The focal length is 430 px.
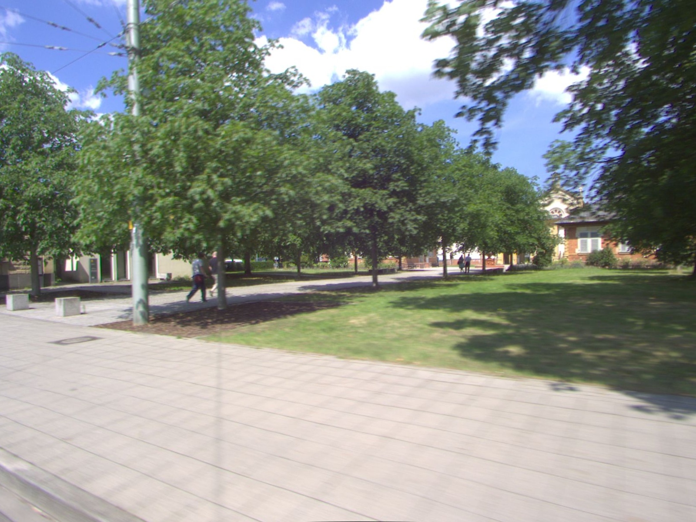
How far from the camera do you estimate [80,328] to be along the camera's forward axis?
9777 mm

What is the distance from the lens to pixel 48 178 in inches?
635

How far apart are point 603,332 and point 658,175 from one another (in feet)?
21.3

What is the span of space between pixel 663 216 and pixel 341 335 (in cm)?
1151

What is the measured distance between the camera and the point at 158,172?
9.70m

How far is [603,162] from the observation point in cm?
1233

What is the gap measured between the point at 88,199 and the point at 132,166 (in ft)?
5.79

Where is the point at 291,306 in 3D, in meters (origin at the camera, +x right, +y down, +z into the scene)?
(-1.73, 1.33, 13.19)

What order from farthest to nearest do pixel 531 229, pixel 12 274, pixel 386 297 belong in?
pixel 531 229 → pixel 12 274 → pixel 386 297

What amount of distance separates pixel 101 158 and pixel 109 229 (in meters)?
2.36

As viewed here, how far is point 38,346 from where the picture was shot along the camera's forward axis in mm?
7739

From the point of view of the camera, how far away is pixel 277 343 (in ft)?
23.2

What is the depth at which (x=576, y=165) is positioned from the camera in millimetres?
12623

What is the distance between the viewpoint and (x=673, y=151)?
9.36 m

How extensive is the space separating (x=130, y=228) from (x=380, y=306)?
6.61 metres

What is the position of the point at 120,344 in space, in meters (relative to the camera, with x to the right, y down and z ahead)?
(-3.98, 1.42, 7.58)

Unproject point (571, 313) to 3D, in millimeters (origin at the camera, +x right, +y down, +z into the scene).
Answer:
(4889, 1105, 9160)

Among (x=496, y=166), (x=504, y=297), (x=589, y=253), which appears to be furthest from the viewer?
(x=589, y=253)

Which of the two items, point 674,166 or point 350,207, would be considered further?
point 350,207

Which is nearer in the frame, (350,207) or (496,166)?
(496,166)

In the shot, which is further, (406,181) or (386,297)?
(406,181)

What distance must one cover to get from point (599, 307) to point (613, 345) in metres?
4.46

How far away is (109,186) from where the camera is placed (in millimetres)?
10673
